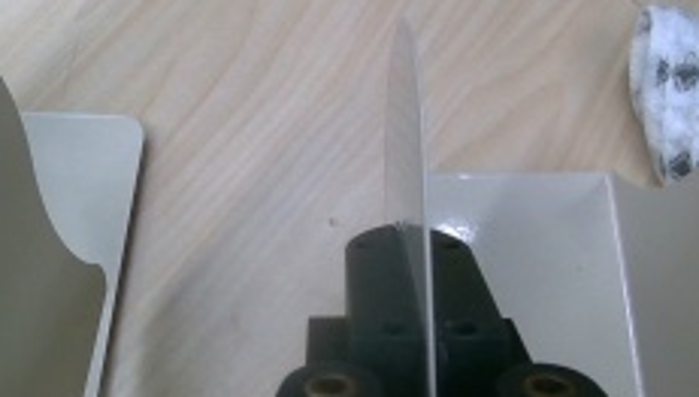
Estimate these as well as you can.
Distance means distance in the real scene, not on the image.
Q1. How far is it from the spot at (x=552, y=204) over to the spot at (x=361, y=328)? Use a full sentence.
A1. A straight line from the spot at (x=552, y=204) to the spot at (x=361, y=328) would be 19.2 centimetres long.

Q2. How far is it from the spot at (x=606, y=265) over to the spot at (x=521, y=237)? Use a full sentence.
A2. A straight line from the spot at (x=606, y=265) to the spot at (x=521, y=237) would be 3.4 centimetres long.

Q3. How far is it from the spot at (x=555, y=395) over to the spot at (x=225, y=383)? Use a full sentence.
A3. A straight line from the spot at (x=555, y=395) to the spot at (x=225, y=383) would be 17.6 centimetres long.

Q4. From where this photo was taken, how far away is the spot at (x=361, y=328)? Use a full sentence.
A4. From the lens, the spot at (x=361, y=328) is about 8.4 centimetres away.

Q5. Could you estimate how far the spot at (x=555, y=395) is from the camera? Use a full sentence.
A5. In camera coordinates, the spot at (x=555, y=395) has a depth of 7.1 centimetres.

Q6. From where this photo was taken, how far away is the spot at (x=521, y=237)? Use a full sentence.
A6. The spot at (x=521, y=237) has a depth from the camera of 25.4 centimetres.

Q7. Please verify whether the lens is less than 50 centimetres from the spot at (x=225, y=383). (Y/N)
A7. Y.

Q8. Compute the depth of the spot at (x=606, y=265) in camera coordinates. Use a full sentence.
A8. The distance between the lens and the spot at (x=606, y=265) is 25.1 centimetres.

